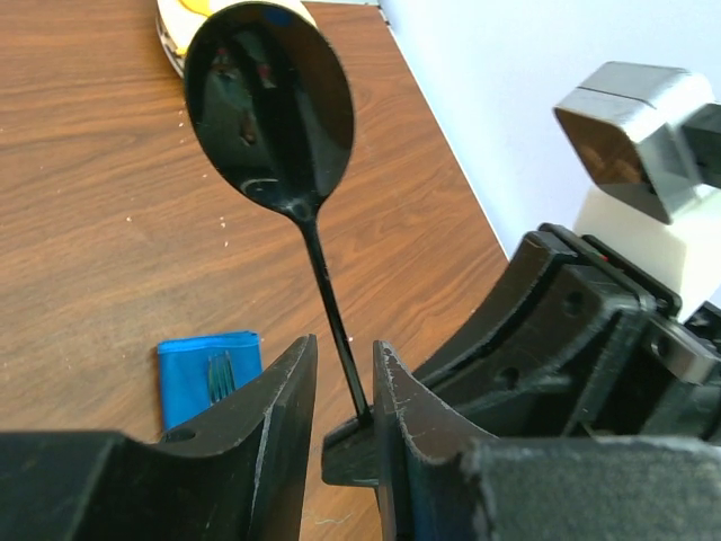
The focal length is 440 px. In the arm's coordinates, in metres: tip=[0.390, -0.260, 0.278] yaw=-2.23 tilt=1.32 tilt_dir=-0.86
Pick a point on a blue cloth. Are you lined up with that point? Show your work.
Blue cloth: pixel (184, 357)
Where the gripper would land if lowered vertically: (150, 412)
Offset right in the image ≈ 0.012 m
Offset up in the image ≈ 0.041 m
Image right, in the arm's axes = (cos(yaw), sin(yaw)) = (cos(-2.23), sin(-2.23)) = (-0.612, -0.790)
Image up, in the arm's axes = (-sin(yaw), cos(yaw)) = (0.790, -0.612)
Move = offset right × image right + offset up × image up = 0.012 × (-0.612, -0.790) + 0.041 × (0.790, -0.612) = (0.025, -0.035) m
New position = tip + move = (0.390, -0.260) + (0.025, -0.035) = (0.415, -0.295) m
Length of the move = √(0.025² + (-0.035)²) = 0.043 m
Lined up (within 0.02 m)? 0.043 ≥ 0.02, so no
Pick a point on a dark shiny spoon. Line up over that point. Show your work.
Dark shiny spoon: pixel (268, 102)
Where the gripper would land if lowered vertically: (150, 412)
Offset right in the image ≈ -0.054 m, ignoring height (the point only appears right of the landing spot because of the viewpoint)
Offset up in the image ≈ 0.039 m
Image right, in the arm's axes = (cos(yaw), sin(yaw)) = (cos(-2.23), sin(-2.23)) = (-0.612, -0.790)
Image up, in the arm's axes = (-sin(yaw), cos(yaw)) = (0.790, -0.612)
Move = offset right × image right + offset up × image up = -0.054 × (-0.612, -0.790) + 0.039 × (0.790, -0.612) = (0.064, 0.019) m
New position = tip + move = (0.390, -0.260) + (0.064, 0.019) = (0.454, -0.241) m
Length of the move = √(0.064² + 0.019²) = 0.067 m
Lined up before the move (within 0.02 m)? 0.067 ≥ 0.02, so no
